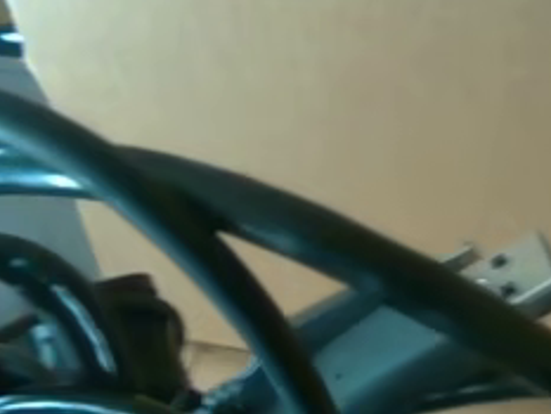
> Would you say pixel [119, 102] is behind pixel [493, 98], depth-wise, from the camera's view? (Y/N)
Y
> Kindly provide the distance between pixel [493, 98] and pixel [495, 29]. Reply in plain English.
roughly 3.0 in
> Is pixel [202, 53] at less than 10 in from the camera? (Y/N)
N
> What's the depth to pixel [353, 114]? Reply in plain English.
The depth is 30.8 in.
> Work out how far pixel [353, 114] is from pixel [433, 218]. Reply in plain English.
About 6.6 in.
